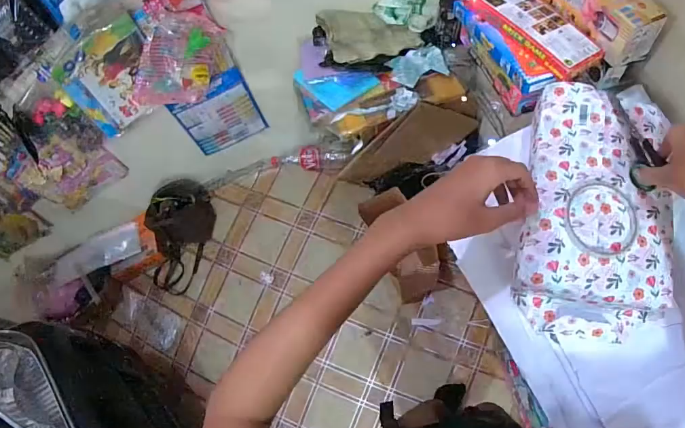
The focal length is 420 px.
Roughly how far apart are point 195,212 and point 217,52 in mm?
767

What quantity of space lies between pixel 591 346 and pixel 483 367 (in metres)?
1.007

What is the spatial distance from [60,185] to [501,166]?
4.813ft

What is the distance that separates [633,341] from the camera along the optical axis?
37.9 cm

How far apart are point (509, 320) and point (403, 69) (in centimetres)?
80.6

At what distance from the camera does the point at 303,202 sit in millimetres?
1638

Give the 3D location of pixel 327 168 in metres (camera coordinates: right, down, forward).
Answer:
(-0.060, -0.181, 1.649)

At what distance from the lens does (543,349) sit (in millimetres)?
422

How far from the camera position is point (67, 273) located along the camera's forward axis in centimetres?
146.5

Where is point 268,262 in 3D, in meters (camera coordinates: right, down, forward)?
(-0.285, 0.177, 1.585)

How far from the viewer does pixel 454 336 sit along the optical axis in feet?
4.448

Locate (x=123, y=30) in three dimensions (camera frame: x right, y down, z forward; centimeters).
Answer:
(-56.2, -46.5, 86.3)

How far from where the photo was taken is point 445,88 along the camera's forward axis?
112.1 cm

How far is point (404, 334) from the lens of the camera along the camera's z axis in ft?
4.496

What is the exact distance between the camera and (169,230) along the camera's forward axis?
1583mm

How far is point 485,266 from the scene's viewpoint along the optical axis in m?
0.491
